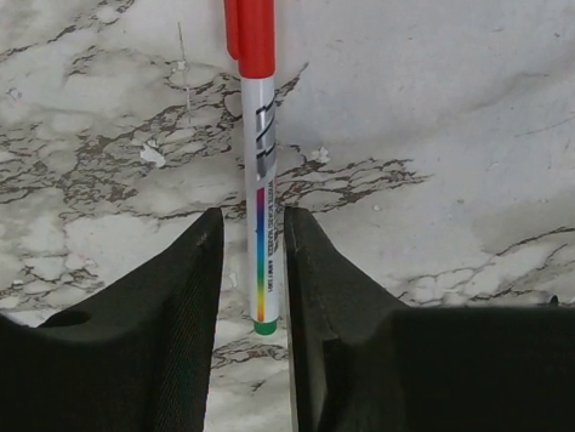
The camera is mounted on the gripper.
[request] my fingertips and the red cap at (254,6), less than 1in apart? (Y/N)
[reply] N
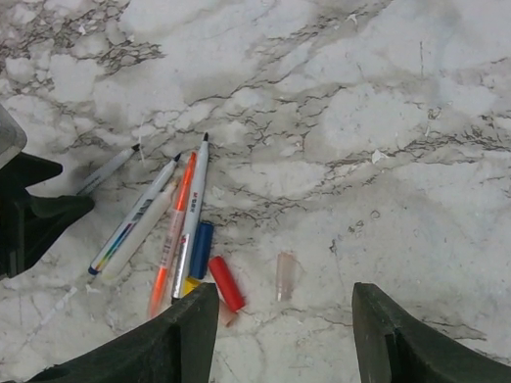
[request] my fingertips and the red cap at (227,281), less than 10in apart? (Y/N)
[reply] Y
